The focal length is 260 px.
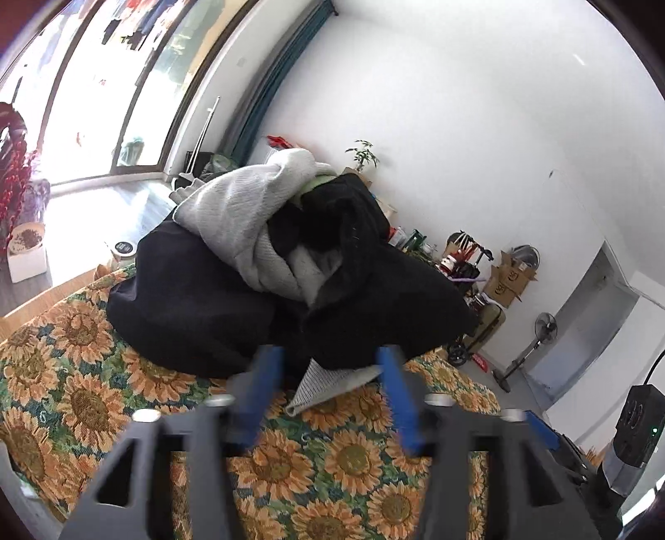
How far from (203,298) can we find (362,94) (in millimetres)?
2728

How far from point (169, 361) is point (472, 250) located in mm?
2142

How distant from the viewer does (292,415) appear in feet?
0.82

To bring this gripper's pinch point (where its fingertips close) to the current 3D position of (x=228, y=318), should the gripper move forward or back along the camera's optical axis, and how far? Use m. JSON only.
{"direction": "forward", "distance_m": 0.101}

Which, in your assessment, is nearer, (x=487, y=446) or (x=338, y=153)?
(x=487, y=446)

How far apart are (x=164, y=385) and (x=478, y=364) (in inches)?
117.80

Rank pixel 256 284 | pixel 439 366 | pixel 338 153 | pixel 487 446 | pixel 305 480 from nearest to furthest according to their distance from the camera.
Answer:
pixel 487 446, pixel 305 480, pixel 256 284, pixel 439 366, pixel 338 153

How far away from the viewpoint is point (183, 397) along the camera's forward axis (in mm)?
199

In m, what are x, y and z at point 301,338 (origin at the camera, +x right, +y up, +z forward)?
(-0.031, -0.057, 0.272)

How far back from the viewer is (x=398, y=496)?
21.7cm

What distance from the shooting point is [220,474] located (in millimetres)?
46

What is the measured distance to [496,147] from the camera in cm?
191.7

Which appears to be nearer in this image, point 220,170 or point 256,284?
point 256,284

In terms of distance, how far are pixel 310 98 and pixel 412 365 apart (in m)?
2.79

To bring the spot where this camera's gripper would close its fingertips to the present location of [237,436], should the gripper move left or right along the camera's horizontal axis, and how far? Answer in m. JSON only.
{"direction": "left", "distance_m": 0.027}

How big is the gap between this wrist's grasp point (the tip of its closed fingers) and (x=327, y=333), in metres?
0.09

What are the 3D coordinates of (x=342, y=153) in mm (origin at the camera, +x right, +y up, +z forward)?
(134, 1351, 2349)

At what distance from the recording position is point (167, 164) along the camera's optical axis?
6.108ft

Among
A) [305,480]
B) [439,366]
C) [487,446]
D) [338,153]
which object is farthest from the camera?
[338,153]

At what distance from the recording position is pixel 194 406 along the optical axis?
7.81 inches

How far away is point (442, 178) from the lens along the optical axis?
2203 millimetres

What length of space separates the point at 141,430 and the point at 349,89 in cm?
291.0

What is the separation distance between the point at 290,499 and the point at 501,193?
9.401 feet

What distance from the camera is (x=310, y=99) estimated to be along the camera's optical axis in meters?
2.20

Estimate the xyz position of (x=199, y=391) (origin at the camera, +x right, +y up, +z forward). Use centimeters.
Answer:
(-12.9, -10.4, 21.4)

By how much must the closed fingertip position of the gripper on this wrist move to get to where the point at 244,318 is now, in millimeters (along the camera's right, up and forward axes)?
(-86, 2, 116)

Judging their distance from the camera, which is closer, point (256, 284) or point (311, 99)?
point (256, 284)
